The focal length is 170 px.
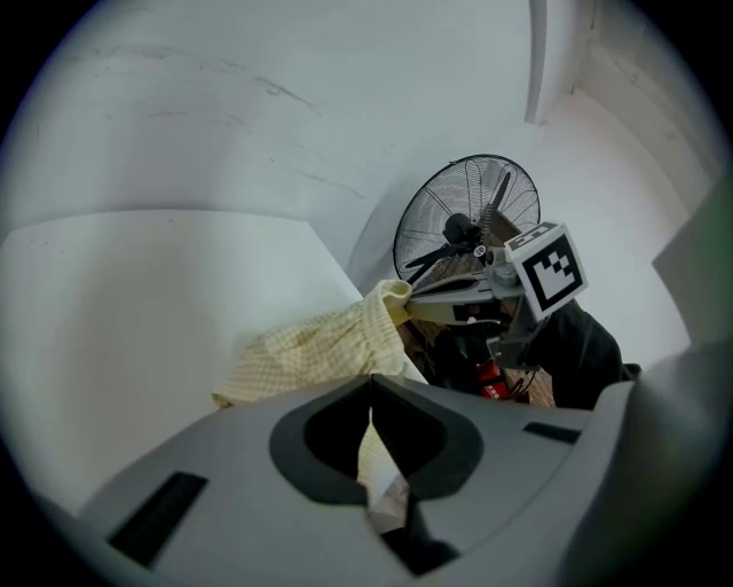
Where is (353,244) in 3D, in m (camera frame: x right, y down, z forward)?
(-0.060, -0.230, 0.791)

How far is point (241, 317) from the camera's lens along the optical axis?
0.668 feet

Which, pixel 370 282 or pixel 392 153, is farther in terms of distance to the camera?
pixel 370 282

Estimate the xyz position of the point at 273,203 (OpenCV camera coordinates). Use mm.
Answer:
(-243, -236, 390)

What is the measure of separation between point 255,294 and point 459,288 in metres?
0.291

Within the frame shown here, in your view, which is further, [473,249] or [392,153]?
[473,249]

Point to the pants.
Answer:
(306,353)

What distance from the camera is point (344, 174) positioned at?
1.493 ft

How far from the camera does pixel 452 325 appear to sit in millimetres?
188

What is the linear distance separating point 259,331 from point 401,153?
2.190 ft

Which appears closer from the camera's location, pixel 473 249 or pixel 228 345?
pixel 228 345

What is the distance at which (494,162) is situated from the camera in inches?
17.88

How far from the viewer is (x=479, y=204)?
0.641 metres

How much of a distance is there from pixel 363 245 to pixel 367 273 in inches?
12.87

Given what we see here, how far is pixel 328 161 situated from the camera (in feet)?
1.271

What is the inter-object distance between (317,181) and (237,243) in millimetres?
280

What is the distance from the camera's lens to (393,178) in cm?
58.4

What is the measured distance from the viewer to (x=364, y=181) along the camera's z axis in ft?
1.715
